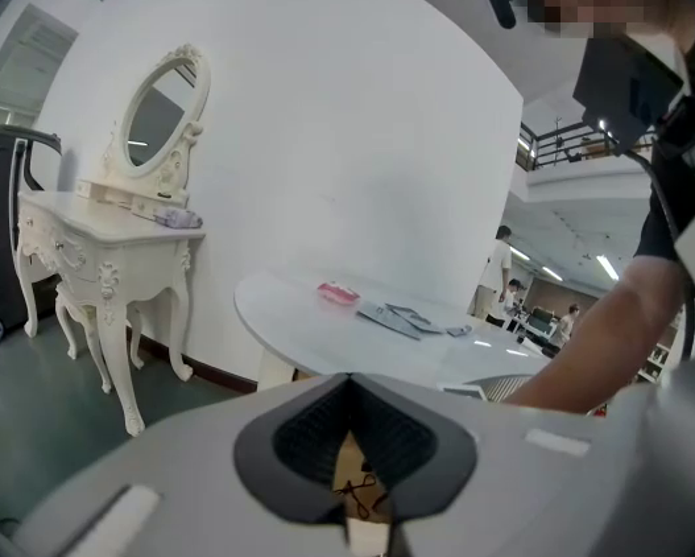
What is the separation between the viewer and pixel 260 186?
2.203 feet

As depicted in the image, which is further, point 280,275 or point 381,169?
point 381,169

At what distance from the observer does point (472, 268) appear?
0.80 metres

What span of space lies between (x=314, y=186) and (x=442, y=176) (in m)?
0.50

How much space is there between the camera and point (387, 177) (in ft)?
2.28

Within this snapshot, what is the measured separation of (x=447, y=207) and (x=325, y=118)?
590mm

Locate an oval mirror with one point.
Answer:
(158,118)

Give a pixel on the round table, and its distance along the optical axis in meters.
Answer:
(323, 327), 0.316 meters

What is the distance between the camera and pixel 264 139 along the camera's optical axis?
2.068 feet

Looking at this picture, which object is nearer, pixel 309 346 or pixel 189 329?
pixel 309 346

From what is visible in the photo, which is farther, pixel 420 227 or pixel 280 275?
pixel 420 227

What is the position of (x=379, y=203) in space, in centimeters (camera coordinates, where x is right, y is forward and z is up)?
(11.8, 71.6, 28.0)

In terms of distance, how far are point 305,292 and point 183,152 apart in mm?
778

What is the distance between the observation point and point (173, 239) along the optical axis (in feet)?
1.77

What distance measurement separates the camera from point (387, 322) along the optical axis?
0.42 metres

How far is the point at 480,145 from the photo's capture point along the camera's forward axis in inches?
26.73

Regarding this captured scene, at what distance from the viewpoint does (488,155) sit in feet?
2.26

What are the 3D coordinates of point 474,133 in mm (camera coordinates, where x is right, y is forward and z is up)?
(545, 665, 628)

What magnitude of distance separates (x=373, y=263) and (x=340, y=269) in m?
0.13
